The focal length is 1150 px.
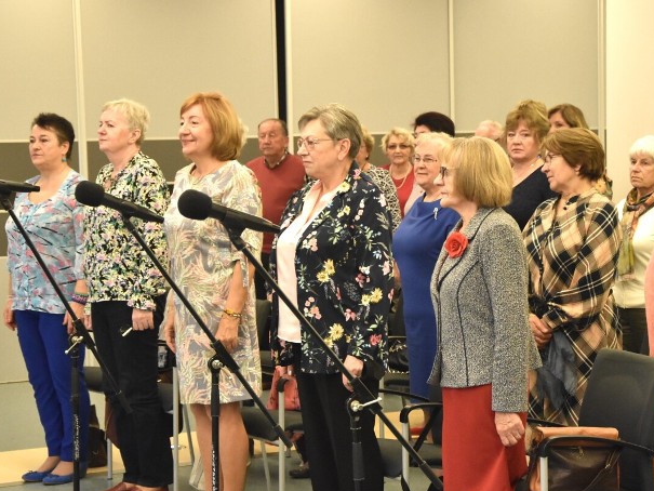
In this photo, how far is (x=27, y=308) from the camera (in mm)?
5497

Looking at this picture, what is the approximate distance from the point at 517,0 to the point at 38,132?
515 cm

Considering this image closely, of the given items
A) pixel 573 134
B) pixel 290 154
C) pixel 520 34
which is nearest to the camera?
pixel 573 134

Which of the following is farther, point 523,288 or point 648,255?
point 648,255

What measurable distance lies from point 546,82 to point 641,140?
4795 millimetres

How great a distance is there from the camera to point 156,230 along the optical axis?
4.84 meters

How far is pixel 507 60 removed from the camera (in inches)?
374

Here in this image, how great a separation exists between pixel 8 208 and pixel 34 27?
15.9 feet

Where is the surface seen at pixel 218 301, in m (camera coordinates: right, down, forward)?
(-0.41, 0.21, 4.33)

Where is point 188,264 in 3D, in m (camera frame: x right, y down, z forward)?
(-0.52, 0.07, 4.36)

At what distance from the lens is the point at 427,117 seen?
675 cm

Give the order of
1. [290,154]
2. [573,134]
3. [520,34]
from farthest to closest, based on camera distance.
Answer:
[520,34]
[290,154]
[573,134]

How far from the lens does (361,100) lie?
9038 millimetres

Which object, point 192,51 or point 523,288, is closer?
point 523,288

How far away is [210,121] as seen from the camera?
439 cm

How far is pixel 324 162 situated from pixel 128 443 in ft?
6.66

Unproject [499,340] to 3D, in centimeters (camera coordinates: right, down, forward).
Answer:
(49, 27, 327)

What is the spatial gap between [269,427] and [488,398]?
153 cm

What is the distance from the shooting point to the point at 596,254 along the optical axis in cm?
391

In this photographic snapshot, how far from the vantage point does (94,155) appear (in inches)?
327

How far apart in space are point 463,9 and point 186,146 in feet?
17.9

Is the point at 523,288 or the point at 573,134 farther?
the point at 573,134

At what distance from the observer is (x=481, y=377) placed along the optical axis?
10.8 feet
